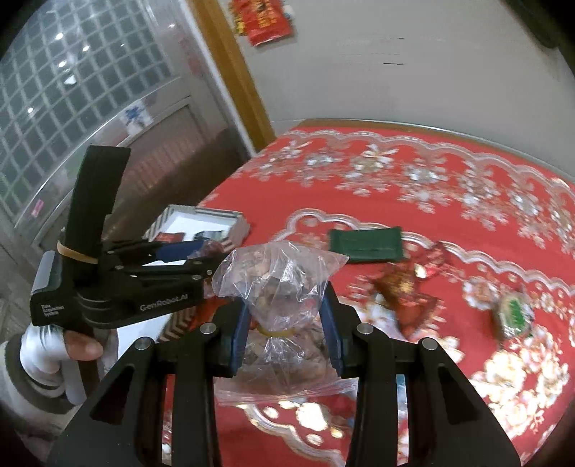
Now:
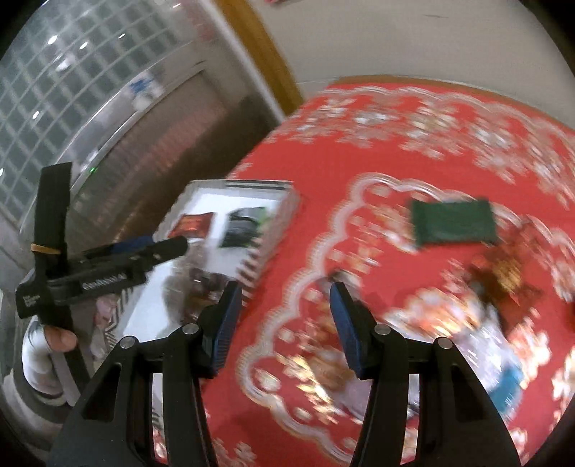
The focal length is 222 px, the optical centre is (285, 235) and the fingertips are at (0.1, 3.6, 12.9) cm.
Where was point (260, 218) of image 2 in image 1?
[217, 239]
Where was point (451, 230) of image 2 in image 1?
[360, 252]
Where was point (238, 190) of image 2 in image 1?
[203, 216]
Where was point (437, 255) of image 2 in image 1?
[346, 272]
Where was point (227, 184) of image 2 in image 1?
[196, 210]
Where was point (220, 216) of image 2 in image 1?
[188, 235]
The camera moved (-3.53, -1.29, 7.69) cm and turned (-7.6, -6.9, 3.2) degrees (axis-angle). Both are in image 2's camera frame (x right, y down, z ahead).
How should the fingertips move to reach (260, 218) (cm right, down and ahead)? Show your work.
In image 1: (217, 239)
Lens distortion: too large to triangulate
Estimated depth ≈ 26.4 cm
Right of the camera = (x − centre x) × depth ÷ focal length = (260 − 285) × 26.4 ÷ 222 = -3.0 cm
Down from the camera = (y − centre y) × depth ÷ focal length = (218 − 235) × 26.4 ÷ 222 = -2.0 cm
From the fingertips = (right, down, depth) − fingertips = (-3.0, -2.0, 26.4) − (0.1, 3.6, 12.9) = (-3.1, -5.6, 13.5) cm
If I closed now, would that point be between the fingertips? no
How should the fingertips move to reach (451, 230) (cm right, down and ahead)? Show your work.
In image 1: (360, 252)
Lens distortion: too large to triangulate
Estimated depth ≈ 16.1 cm
Right of the camera ≈ 15.2 cm
Down from the camera ≈ -0.4 cm
From the fingertips = (right, down, depth) − fingertips = (15.2, -0.4, 16.1) − (0.1, 3.6, 12.9) = (15.1, -4.0, 3.2) cm
If I closed now, would that point be between the fingertips? no
